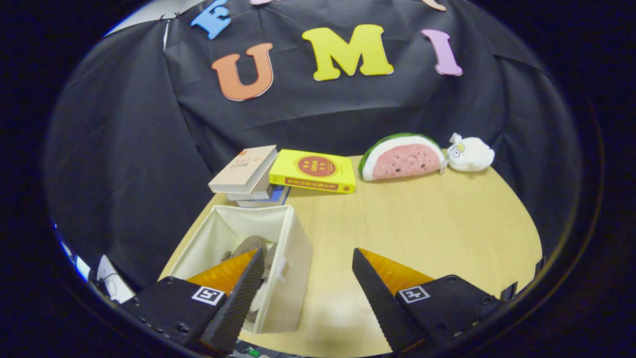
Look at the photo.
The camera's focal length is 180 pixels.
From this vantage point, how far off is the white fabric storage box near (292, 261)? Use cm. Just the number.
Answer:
26.9
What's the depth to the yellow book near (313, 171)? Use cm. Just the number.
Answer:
58.3
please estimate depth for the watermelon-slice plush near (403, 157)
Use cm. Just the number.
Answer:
52.3
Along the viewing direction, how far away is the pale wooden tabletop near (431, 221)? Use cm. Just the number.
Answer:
40.0
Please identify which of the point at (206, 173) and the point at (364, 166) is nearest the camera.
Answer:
point at (364, 166)
